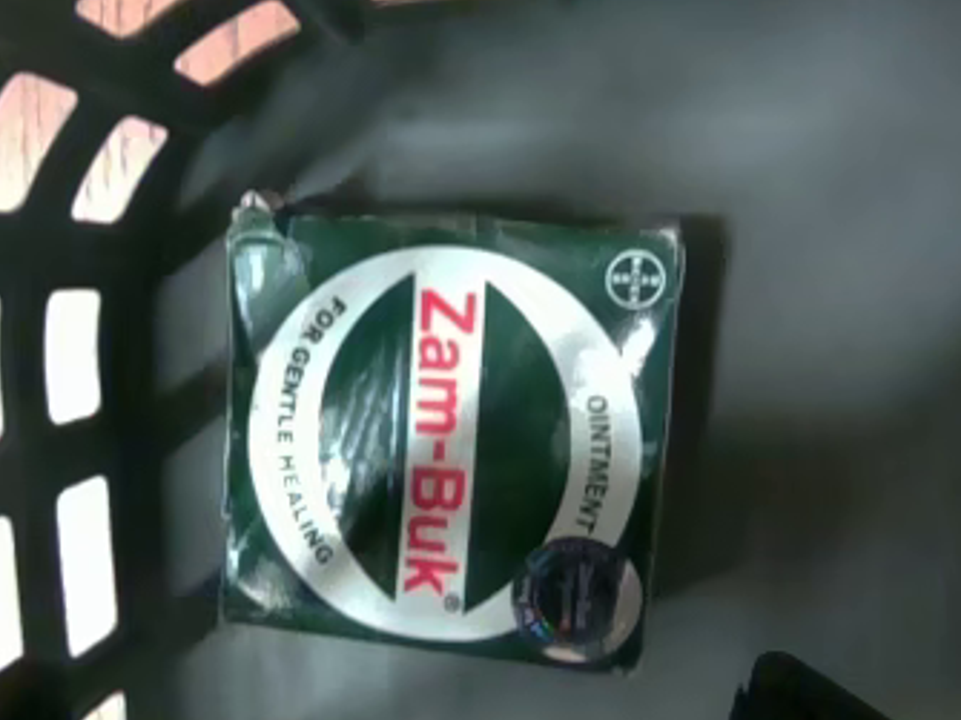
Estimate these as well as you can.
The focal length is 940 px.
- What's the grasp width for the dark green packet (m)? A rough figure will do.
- about 0.06 metres
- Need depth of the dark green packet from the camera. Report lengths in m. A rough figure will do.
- about 0.13 metres
